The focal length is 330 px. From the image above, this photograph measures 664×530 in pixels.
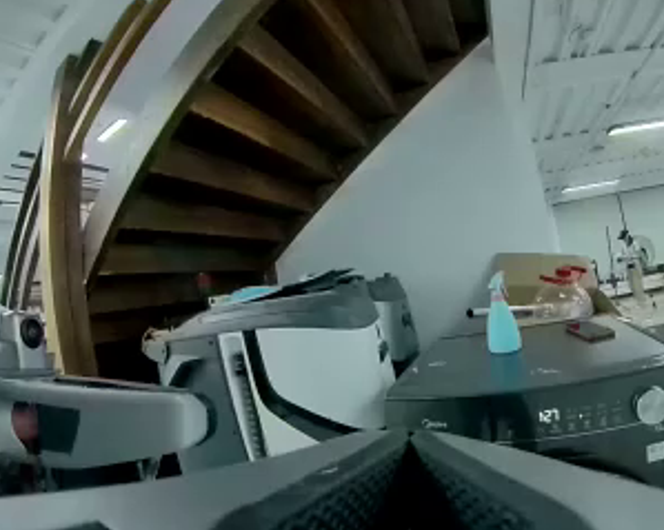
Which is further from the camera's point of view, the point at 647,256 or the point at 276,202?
the point at 647,256

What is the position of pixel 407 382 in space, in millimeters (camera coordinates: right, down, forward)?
(159, 263, 701)

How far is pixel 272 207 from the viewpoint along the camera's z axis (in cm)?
211.2

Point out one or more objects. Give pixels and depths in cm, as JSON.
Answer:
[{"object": "dial", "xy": [654, 411], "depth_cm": 35.8}]

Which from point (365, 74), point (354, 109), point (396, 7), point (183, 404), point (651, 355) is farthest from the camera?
point (354, 109)

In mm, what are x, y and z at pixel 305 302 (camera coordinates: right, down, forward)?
(-76, 106, 949)

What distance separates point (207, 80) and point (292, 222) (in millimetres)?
1321

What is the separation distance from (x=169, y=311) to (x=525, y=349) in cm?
205.0

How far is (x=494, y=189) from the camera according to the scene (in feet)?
6.161

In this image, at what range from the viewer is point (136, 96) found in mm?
1219

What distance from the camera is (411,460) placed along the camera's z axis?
102 millimetres

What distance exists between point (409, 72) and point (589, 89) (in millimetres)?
2341

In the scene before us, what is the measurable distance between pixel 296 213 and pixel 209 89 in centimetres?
115.4

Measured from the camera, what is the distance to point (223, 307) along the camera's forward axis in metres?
1.092

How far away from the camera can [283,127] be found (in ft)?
5.488

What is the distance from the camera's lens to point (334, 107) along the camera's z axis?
1.700 meters

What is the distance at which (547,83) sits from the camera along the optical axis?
7.128 feet

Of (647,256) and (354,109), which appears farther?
(647,256)
